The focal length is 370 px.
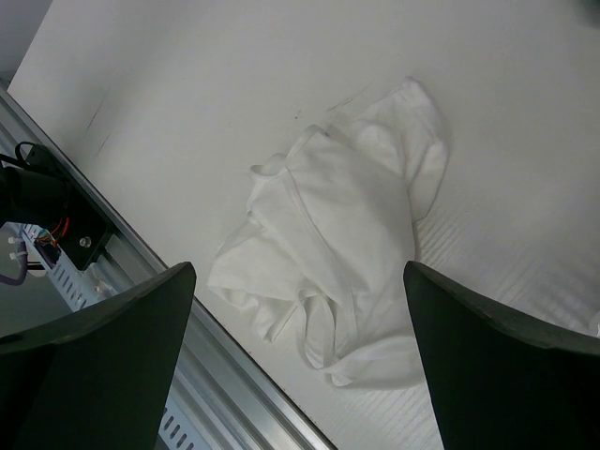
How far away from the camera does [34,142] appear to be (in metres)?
0.508

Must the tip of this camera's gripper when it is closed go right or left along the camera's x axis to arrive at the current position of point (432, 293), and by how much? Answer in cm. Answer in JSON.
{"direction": "right", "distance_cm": 4.5}

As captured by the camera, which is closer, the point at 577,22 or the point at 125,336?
the point at 125,336

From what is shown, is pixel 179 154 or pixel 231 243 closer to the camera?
pixel 231 243

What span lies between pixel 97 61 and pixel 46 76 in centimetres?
10.6

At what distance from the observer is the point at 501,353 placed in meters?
0.079

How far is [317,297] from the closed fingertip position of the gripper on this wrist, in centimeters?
17.1

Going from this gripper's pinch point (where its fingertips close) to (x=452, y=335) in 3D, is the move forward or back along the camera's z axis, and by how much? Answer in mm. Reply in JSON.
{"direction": "back", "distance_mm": 45}

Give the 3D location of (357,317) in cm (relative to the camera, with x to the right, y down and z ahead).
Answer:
(4.6, 7.1, 29.8)

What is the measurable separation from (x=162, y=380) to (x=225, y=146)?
0.288m

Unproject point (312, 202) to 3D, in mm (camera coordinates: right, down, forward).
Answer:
(9, -20, 277)

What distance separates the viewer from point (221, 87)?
15.09 inches

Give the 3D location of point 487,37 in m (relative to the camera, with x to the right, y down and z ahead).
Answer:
(0.145, -0.150, 0.282)

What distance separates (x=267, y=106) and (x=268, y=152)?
4.7cm

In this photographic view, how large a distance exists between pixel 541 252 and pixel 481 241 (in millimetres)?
38

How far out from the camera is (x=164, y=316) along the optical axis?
0.120m

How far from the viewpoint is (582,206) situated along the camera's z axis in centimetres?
24.5

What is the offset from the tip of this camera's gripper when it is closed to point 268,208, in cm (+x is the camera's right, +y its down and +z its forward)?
(-2.5, -3.4, 14.3)

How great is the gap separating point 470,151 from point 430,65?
8.1cm

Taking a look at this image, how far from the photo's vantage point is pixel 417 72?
301 mm

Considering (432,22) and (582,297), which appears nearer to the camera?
(582,297)

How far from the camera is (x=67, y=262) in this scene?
0.447 meters

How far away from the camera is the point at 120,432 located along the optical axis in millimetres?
92

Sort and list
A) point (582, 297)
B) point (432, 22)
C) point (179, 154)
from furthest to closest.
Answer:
point (179, 154), point (432, 22), point (582, 297)

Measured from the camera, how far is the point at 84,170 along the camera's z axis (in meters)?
0.459

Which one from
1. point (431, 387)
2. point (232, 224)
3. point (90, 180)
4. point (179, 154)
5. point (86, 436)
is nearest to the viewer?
point (86, 436)

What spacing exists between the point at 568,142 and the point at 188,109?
1.146 feet
